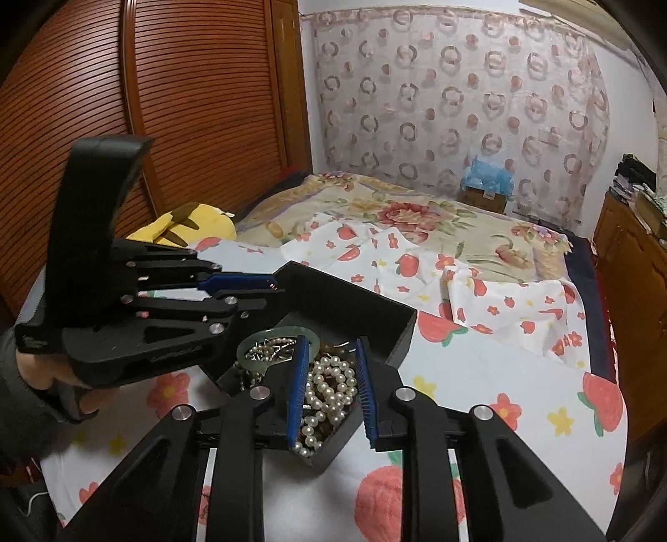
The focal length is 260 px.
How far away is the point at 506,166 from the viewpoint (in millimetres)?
1387

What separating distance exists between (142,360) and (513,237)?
1158 millimetres

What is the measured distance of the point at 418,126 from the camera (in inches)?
61.73

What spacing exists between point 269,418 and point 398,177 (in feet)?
6.939

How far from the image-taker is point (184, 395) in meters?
0.193

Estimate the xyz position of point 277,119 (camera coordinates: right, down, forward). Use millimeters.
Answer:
(-268, -793, 1055)

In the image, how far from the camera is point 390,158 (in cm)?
184.6

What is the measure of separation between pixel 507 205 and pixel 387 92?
47.98 inches

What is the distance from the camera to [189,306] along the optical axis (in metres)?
0.120

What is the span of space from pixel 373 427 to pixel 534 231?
1.234 m

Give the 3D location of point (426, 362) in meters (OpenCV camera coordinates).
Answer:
(0.082, 0.071, 0.206)

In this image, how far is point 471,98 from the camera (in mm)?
1229

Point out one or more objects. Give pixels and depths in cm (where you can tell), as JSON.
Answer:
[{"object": "slatted wooden wardrobe", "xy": [188, 104], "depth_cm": 66.5}, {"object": "green jade bangle", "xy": [250, 346]}, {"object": "white pearl necklace", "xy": [329, 388]}, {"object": "box", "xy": [354, 292], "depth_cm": 20.6}]

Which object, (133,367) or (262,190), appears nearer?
(133,367)

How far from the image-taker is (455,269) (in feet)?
2.036

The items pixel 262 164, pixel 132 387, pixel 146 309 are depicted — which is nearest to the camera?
pixel 146 309

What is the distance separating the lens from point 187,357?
10.0 centimetres

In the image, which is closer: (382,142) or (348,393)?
(348,393)
